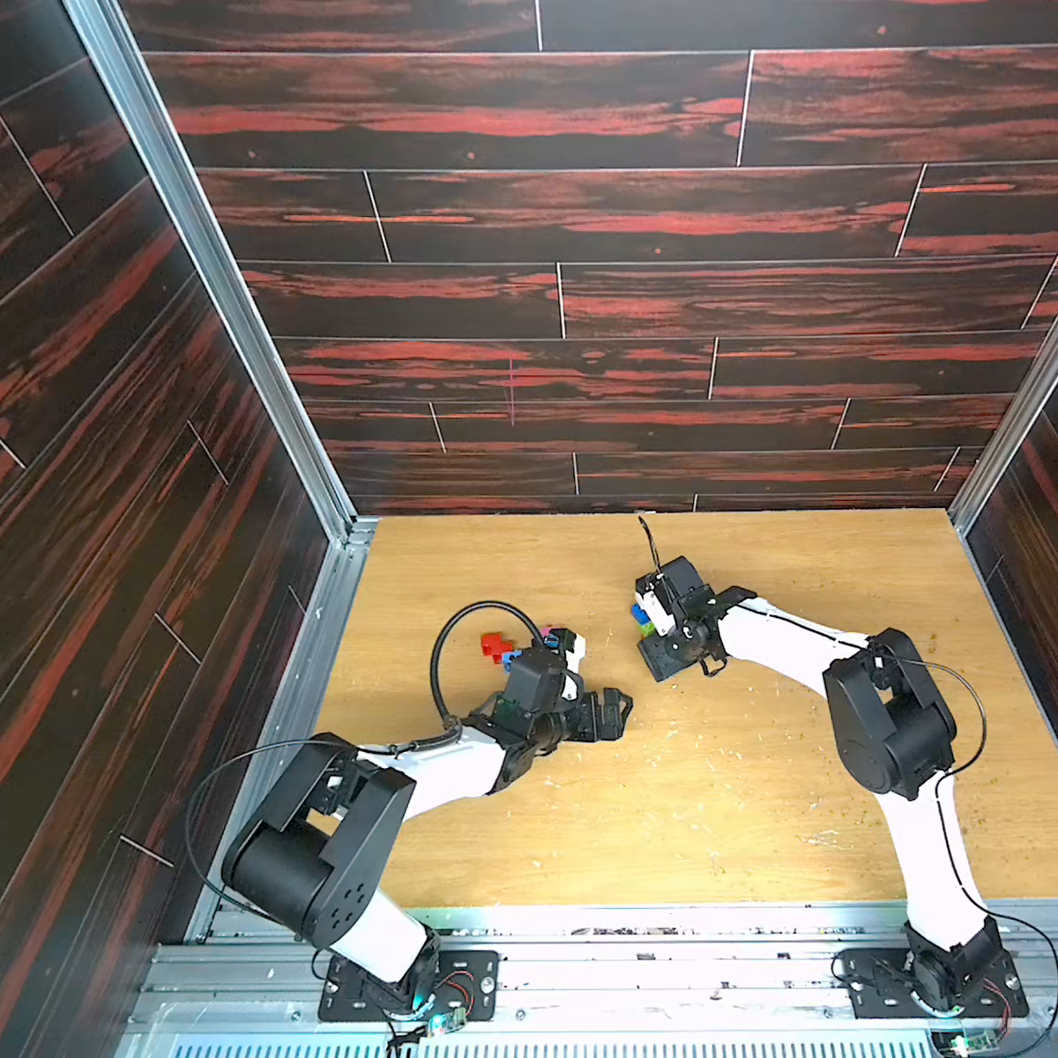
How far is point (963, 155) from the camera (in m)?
0.772
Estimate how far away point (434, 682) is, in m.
0.797
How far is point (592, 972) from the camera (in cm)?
77.5
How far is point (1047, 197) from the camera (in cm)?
80.6
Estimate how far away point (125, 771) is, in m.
0.726
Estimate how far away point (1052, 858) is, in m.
0.852
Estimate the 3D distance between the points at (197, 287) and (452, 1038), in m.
0.983
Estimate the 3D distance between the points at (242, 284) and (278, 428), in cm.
22.3
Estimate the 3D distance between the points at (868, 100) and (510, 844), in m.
0.993
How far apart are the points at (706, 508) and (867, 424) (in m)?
0.310
